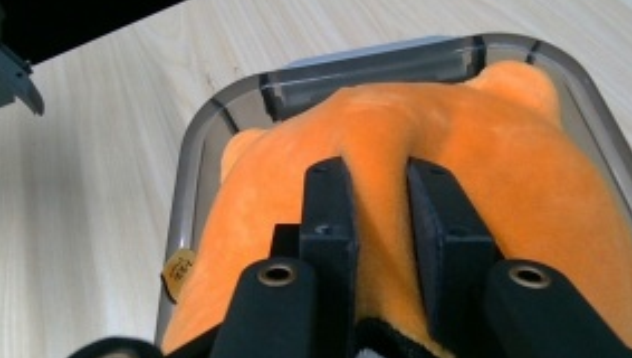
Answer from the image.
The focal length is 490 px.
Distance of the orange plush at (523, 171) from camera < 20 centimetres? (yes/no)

Yes

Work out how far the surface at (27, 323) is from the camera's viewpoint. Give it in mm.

320 millimetres

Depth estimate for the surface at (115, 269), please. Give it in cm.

32.9 centimetres

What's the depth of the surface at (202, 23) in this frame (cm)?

44.6 centimetres

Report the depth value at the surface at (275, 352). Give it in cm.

5.4 centimetres

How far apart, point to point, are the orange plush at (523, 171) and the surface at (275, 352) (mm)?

71 millimetres

